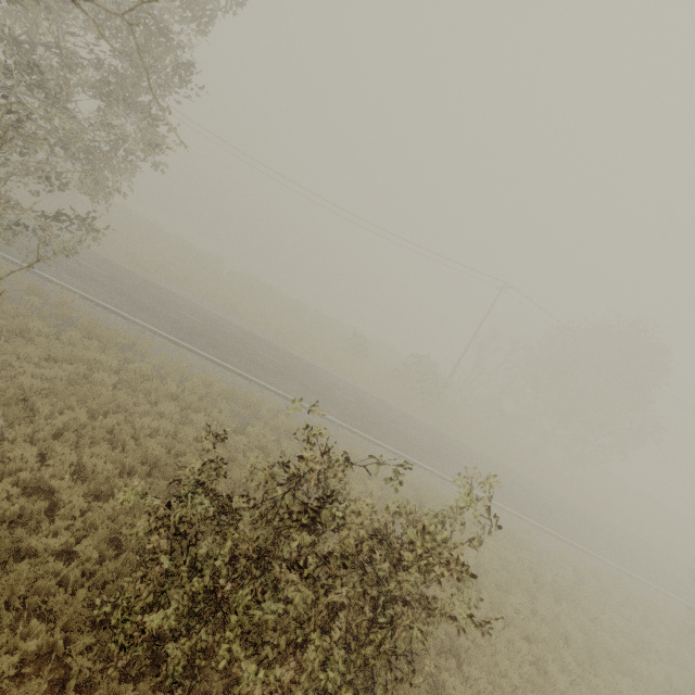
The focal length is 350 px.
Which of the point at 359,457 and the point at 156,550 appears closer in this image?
the point at 156,550

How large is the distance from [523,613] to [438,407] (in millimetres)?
18727

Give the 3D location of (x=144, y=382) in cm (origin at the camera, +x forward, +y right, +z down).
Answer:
(1155, -673, 117)

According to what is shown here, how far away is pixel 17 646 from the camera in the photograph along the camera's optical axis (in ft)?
16.0

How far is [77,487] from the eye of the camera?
698cm

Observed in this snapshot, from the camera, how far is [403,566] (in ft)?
18.3

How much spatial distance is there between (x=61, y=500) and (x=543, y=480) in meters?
30.0

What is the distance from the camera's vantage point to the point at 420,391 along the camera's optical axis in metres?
29.3

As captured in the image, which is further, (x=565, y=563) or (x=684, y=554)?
(x=684, y=554)

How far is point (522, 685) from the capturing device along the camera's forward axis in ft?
27.9

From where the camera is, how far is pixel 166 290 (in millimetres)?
22062

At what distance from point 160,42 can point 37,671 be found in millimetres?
12874

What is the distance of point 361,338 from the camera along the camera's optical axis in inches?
1305

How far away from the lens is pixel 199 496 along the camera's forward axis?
5047 millimetres

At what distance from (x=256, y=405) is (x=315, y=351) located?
40.4 ft

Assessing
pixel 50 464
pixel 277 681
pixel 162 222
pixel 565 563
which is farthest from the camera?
pixel 162 222

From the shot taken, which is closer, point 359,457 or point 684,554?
point 359,457

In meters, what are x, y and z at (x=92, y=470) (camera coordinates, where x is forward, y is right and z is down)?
(8.08, -5.92, 2.87)

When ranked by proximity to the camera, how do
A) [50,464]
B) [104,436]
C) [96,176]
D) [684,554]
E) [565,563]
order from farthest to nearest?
[684,554] > [565,563] > [96,176] > [104,436] > [50,464]

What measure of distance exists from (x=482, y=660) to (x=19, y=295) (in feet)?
62.0

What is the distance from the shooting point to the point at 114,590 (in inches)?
229
